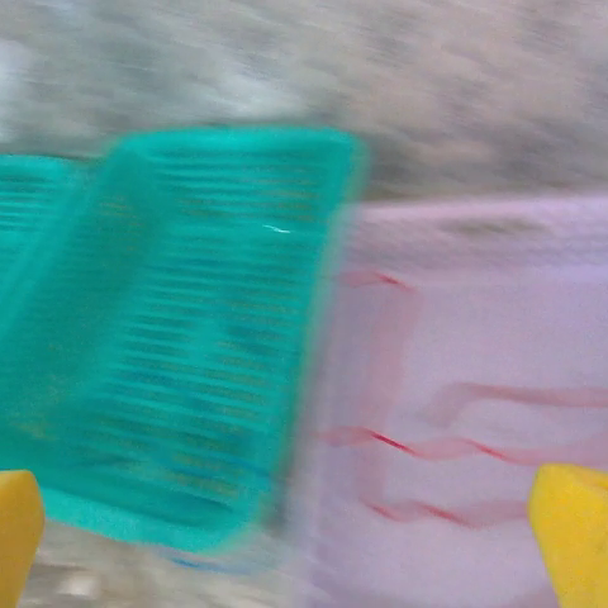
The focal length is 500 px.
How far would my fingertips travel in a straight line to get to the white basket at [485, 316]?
From the end effector fingertips to the white basket at [485, 316] it is 0.364 metres.
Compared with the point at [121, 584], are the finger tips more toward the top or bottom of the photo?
The finger tips are nearer the top of the photo than the point at [121, 584].
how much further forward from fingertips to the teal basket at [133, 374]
Along where the gripper points, the separation between its tips and the teal basket at [133, 374] is 0.318 metres.
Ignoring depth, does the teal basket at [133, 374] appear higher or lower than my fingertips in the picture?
The teal basket at [133, 374] is higher in the picture.
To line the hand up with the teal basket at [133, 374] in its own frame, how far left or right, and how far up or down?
Aligning the claw with the teal basket at [133, 374] in the tool frame takes 0.136 metres left and 0.182 metres down.
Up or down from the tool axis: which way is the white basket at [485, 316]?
In the gripper's frame, pointing straight at the white basket at [485, 316] requires the gripper to move down.
